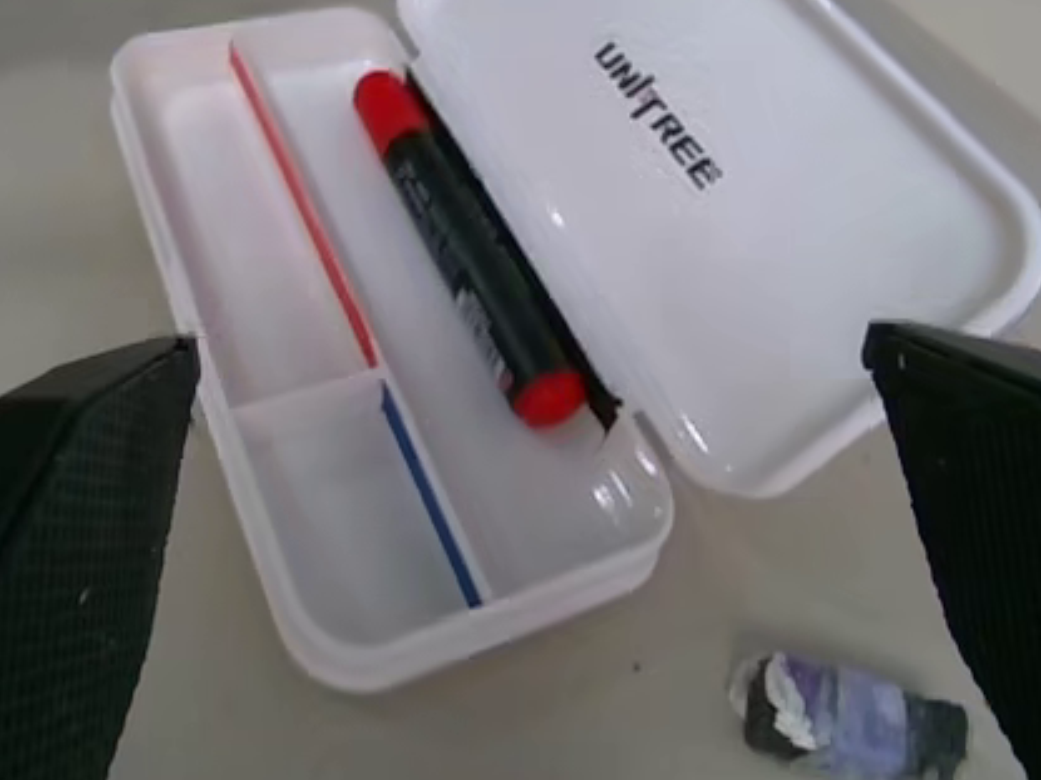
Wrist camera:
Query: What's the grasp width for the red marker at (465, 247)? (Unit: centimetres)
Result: 1.6 centimetres
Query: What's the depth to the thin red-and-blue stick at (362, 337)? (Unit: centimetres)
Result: 23.7 centimetres
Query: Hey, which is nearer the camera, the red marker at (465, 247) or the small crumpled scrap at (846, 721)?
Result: the small crumpled scrap
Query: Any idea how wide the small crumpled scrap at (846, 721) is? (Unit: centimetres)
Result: 2.1 centimetres
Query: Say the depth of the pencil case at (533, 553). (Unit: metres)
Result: 0.209 metres
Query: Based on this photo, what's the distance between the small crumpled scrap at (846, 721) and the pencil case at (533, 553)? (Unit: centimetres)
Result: 6.7 centimetres
